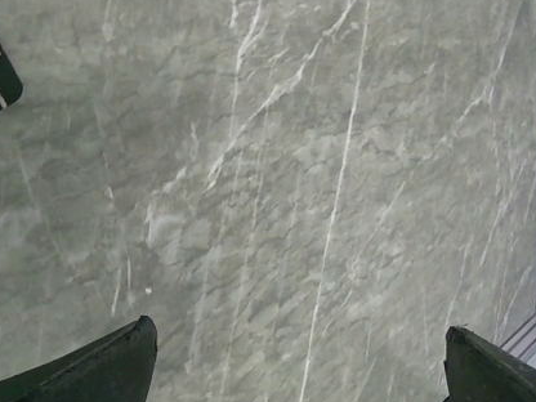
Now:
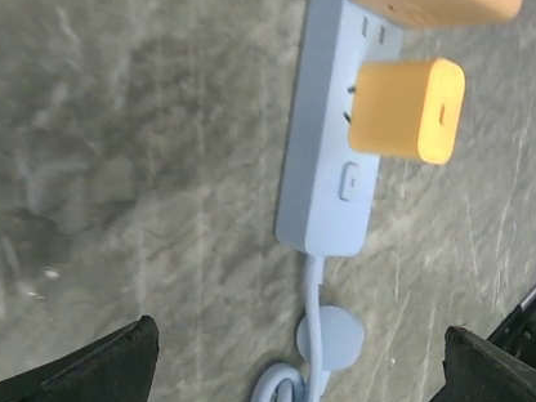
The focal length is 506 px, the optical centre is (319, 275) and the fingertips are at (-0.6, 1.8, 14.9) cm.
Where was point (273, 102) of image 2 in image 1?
[301, 198]
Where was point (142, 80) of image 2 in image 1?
[227, 172]
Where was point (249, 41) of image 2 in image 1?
[293, 157]
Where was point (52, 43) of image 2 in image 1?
[184, 142]
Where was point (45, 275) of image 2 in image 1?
[145, 290]
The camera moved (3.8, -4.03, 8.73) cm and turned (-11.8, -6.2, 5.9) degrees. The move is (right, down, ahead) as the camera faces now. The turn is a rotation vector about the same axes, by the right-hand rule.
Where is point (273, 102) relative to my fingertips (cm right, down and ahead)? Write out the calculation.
In image 1: (301, 198)
Lens distortion: small
Without the rotation = (301, 198) rotated by (11.8, 6.2, -5.9) degrees = (343, 86)
Parallax in x = 343 - 273 = 70 px
Pixels from centre = 343 - 319 = 24 px
Depth = (focal length * move right - pixels from centre * move ahead) / parallax = (506 * 3.8 - 24 * 8.73) / 70 = (1922.8 - 209.52) / 70 = 1713.28 / 70 = 24.5 cm
Right of the camera = (x - centre x) * depth / focal length = (273 - 319) * 24.5 / 506 = -2.2 cm
Down from the camera = (y - centre y) * depth / focal length = (102 - 275) * 24.5 / 506 = -8.4 cm
From the fingertips = (right, down, depth) - fingertips = (-2.2, -8.4, 24.5) - (-0.6, 1.8, 14.9) = (-1.6, -10.2, 9.6) cm
If I closed now, would that point be between the fingertips? no
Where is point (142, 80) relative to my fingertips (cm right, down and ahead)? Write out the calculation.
In image 1: (227, 172)
Lens distortion: small
Without the rotation = (227, 172) rotated by (11.8, 6.2, -5.9) degrees = (263, 68)
Parallax in x = 263 - 142 = 121 px
Pixels from centre = 263 - 319 = -56 px
Depth = (focal length * move right - pixels from centre * move ahead) / parallax = (506 * 3.8 - (-56) * 8.73) / 121 = (1922.8 - (-488.88)) / 121 = 2411.68 / 121 = 19.9 cm
Right of the camera = (x - centre x) * depth / focal length = (142 - 319) * 19.9 / 506 = -7.0 cm
Down from the camera = (y - centre y) * depth / focal length = (80 - 275) * 19.9 / 506 = -7.7 cm
From the fingertips = (right, down, depth) - fingertips = (-7.0, -7.7, 19.9) - (-0.6, 1.8, 14.9) = (-6.4, -9.5, 5.0) cm
If I closed now, would that point be between the fingertips? no
